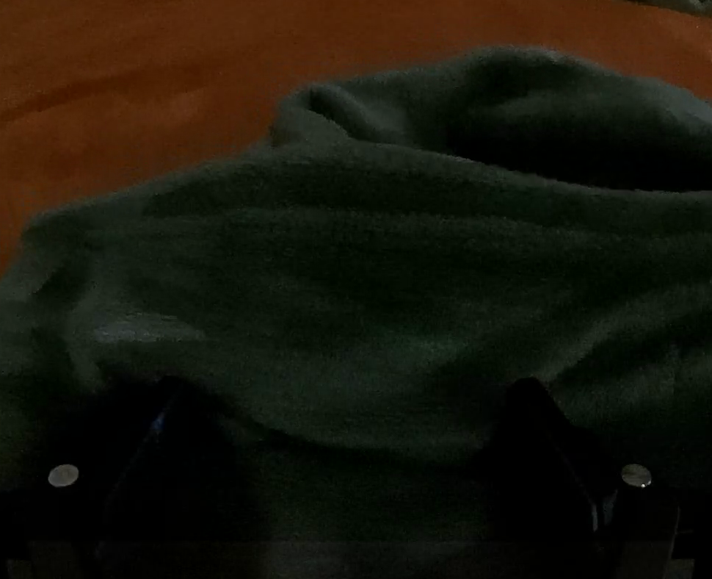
How far away from the viewer does the spot at (476, 379) sit? Answer in cm. Round it. 11
Give the pixel coordinates of the fuzzy dark green fleece garment. (426, 274)
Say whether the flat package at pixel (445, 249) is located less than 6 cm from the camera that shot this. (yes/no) not in the image
